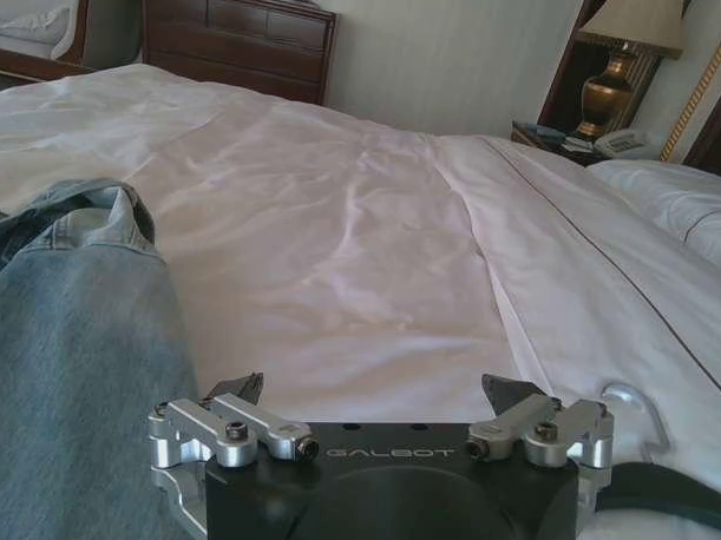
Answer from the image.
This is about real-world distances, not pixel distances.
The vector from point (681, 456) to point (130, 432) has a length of 17.3 inches.
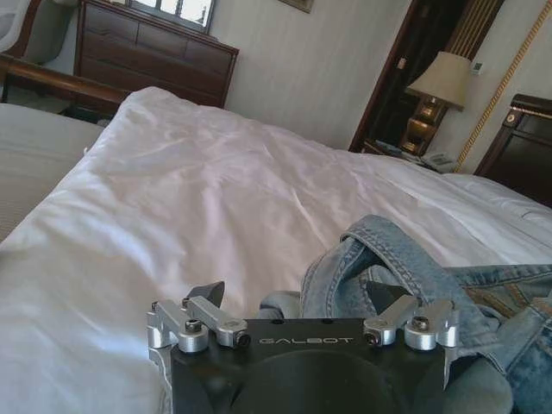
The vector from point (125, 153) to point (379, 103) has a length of 140.6 inches.
